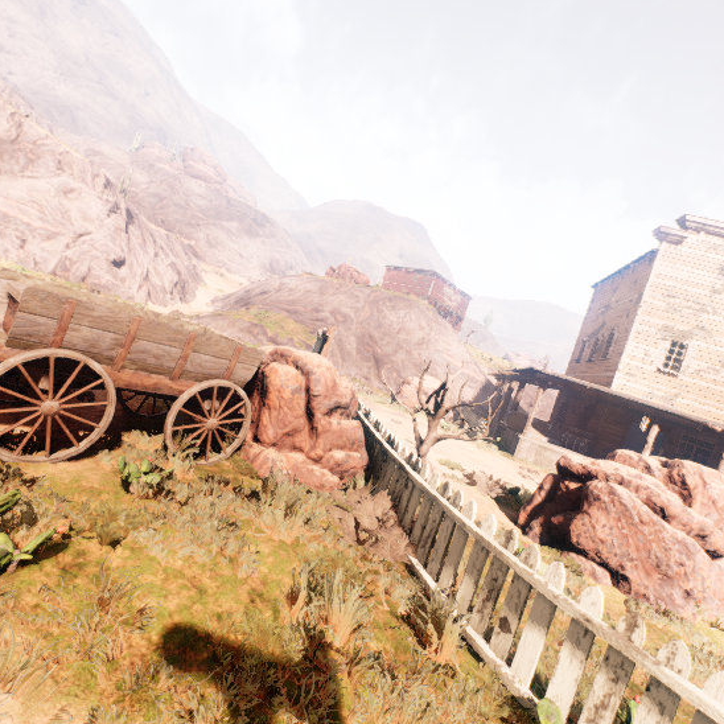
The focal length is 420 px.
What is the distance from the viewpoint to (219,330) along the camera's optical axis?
2677cm

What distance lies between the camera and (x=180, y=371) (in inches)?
195

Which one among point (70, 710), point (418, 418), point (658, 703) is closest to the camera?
point (70, 710)

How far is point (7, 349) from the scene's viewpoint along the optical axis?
3.73m

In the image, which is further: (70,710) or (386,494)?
(386,494)

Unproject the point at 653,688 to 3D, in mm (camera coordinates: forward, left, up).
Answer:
(2554, -1678, -1889)

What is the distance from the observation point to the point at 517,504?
9.14 meters

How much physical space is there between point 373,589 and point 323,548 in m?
0.60

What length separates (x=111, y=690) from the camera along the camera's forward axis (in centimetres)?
211

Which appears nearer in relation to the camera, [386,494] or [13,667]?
[13,667]

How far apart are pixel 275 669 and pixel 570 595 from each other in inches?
160

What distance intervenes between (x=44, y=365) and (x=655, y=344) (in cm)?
2324

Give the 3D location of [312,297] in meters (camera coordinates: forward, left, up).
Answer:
(35.64, 4.29, 5.48)

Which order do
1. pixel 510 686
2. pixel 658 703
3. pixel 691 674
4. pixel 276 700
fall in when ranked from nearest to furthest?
pixel 276 700, pixel 658 703, pixel 510 686, pixel 691 674

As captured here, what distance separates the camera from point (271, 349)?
21.2 feet

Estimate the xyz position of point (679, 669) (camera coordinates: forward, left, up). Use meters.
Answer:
(2.50, -1.79, -1.73)

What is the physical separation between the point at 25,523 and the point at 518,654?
369cm

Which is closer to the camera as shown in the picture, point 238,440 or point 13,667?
point 13,667

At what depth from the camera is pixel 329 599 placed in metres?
3.11

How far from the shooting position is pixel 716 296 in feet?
65.1

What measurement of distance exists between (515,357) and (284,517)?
242 feet

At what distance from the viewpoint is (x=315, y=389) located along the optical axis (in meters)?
5.89

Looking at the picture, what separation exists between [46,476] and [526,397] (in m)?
39.4
